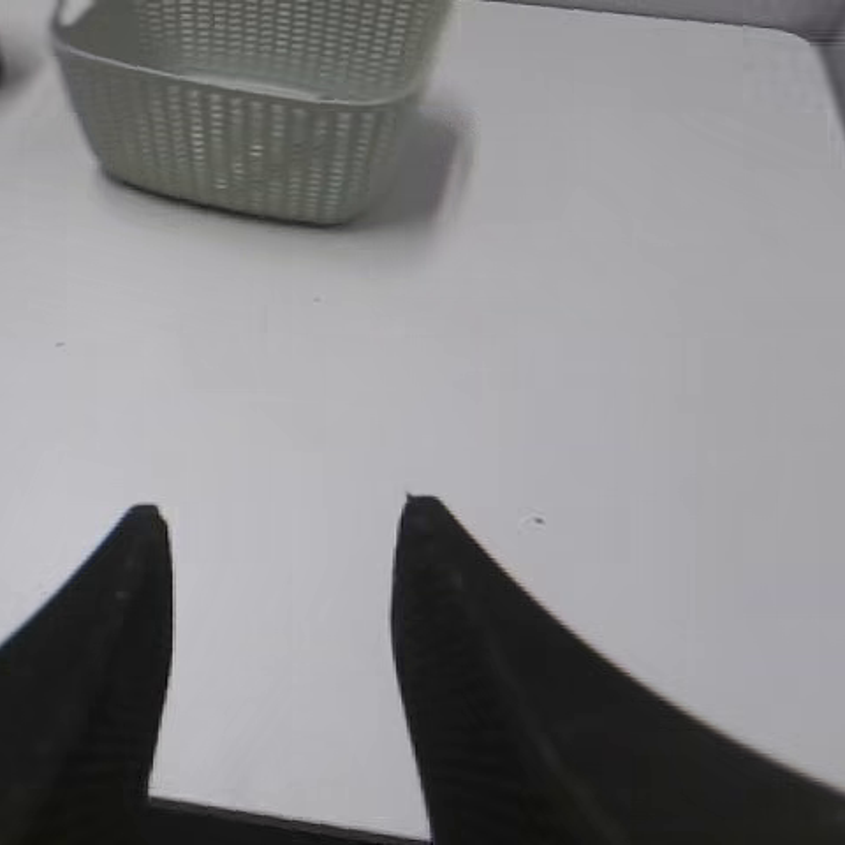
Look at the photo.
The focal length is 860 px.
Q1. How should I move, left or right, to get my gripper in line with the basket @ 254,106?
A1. That's left.

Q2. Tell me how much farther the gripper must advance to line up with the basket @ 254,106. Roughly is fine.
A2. 0.34 metres from the fingertips.

